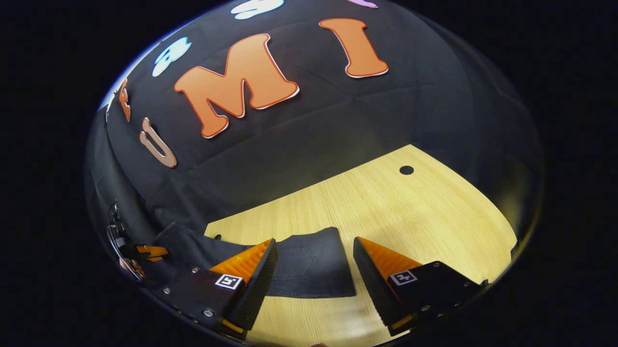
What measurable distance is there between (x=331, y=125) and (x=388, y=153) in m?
0.311

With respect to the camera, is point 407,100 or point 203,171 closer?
point 407,100

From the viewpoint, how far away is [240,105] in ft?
1.272

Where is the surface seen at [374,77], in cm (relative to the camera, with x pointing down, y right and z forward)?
(-36.5, 20.9, 37.0)

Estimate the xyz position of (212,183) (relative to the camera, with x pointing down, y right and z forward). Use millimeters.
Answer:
(29, -419, 572)

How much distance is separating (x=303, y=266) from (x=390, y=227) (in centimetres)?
25.4

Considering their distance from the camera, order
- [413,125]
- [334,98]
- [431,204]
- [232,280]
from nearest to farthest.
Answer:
[232,280], [431,204], [334,98], [413,125]

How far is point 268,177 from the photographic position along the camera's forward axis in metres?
0.588

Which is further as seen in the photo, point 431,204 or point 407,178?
point 407,178

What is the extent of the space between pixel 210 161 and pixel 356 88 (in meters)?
0.589

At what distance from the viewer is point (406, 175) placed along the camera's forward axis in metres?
0.476

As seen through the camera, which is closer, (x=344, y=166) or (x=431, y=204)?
(x=431, y=204)

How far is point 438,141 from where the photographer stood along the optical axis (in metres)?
0.538

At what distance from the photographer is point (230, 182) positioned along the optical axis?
0.580 m

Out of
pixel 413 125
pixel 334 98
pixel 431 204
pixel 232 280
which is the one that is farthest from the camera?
pixel 413 125

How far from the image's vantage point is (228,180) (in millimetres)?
569

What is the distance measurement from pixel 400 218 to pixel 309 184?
38.6 cm

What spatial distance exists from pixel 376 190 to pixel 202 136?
641 millimetres

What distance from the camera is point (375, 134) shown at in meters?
0.521

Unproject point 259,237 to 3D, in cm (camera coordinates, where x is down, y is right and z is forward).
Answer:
(24.5, -18.1, 49.4)

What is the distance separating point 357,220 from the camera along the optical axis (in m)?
0.418

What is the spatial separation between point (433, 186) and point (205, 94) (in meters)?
0.795

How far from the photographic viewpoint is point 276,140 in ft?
1.601
